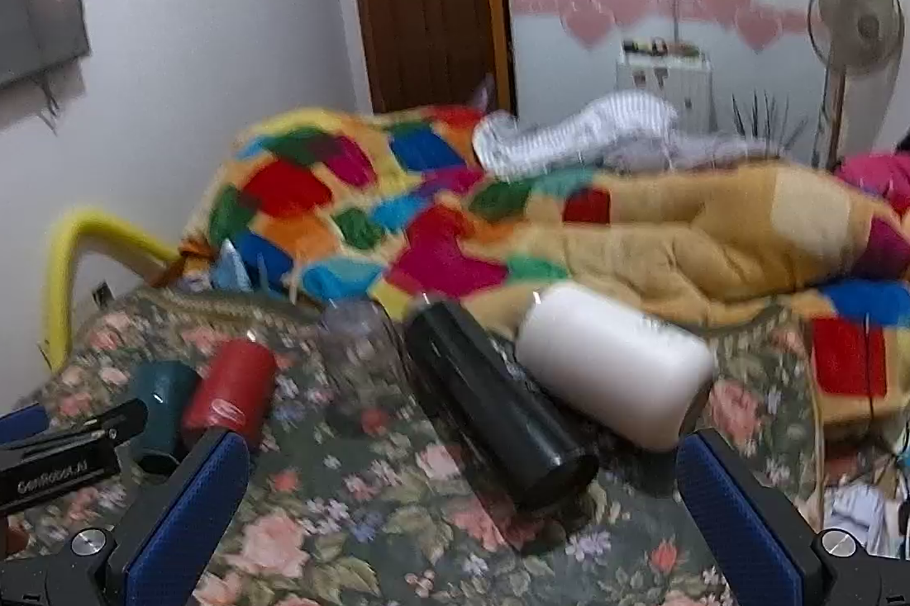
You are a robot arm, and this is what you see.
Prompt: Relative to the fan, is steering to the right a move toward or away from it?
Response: toward

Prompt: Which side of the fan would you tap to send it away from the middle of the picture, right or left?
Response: left

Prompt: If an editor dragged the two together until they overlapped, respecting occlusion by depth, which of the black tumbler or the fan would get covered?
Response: the fan

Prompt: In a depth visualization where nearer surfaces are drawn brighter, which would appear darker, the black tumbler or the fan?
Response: the fan

